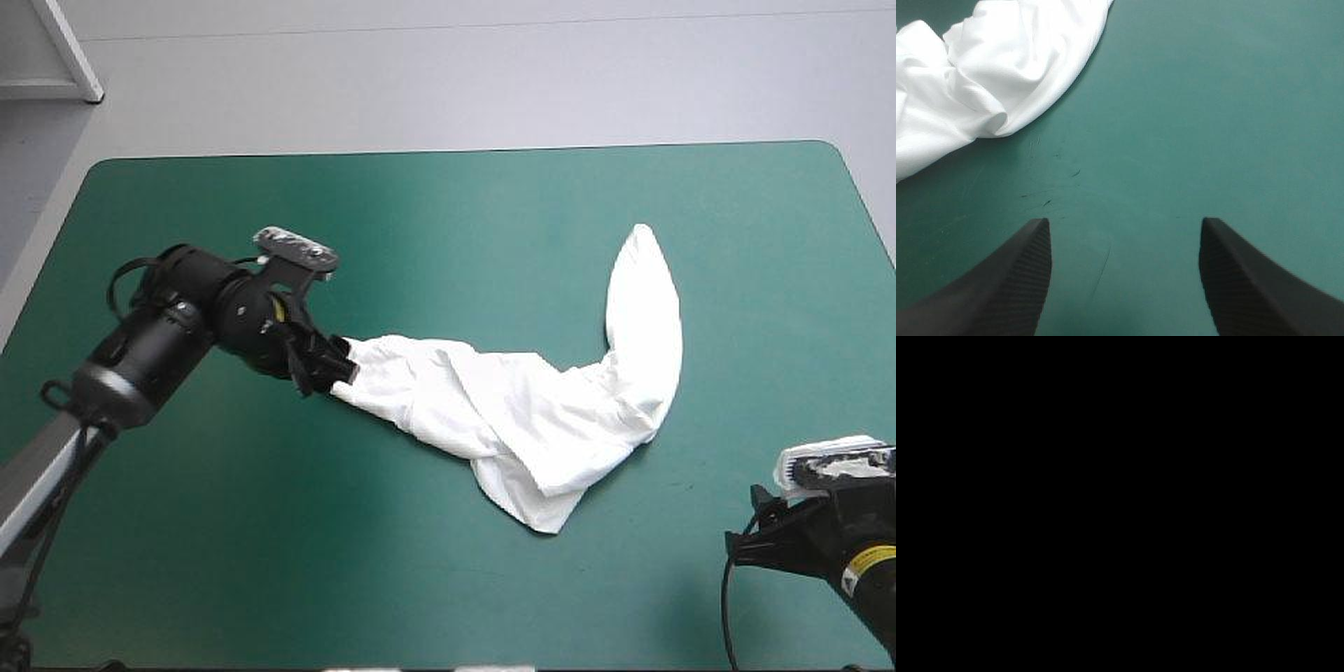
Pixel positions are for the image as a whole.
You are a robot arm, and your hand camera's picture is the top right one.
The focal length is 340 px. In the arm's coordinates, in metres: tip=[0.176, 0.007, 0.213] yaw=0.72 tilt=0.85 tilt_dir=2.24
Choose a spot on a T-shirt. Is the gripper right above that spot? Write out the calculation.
T-shirt: pixel (980, 77)
Spot straight below the gripper: (1105, 289)
Offset right in the image ≈ -0.102 m
Offset up in the image ≈ 0.143 m
Image right, in the arm's axes = (cos(yaw), sin(yaw)) = (cos(0.72), sin(0.72)) = (0.752, 0.659)
Image up, in the arm's axes = (-sin(yaw), cos(yaw)) = (-0.659, 0.752)
Move = offset right * image right + offset up * image up = -0.102 * (0.752, 0.659) + 0.143 * (-0.659, 0.752) = (-0.171, 0.040) m
Goal = tip + move = (0.176, 0.007) + (-0.171, 0.040) = (0.005, 0.047) m
Distance to move = sqrt((-0.171)^2 + 0.040^2) = 0.176 m
Lined up (within 0.02 m)? 0.176 >= 0.02, so no
